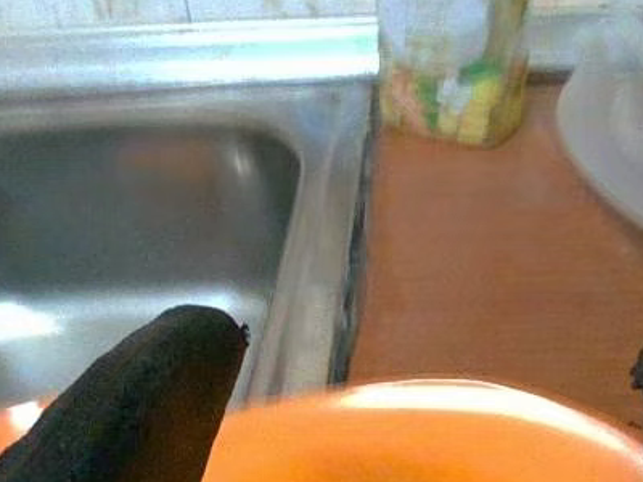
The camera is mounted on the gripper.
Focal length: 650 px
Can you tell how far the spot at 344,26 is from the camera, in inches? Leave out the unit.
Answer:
17.4
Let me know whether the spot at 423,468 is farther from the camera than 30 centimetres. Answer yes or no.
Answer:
no
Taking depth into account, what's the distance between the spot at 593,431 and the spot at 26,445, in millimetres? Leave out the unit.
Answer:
118
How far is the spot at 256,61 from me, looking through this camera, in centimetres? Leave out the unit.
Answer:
43.6
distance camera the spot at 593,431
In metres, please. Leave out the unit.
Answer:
0.139
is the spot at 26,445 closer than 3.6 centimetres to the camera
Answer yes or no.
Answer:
no
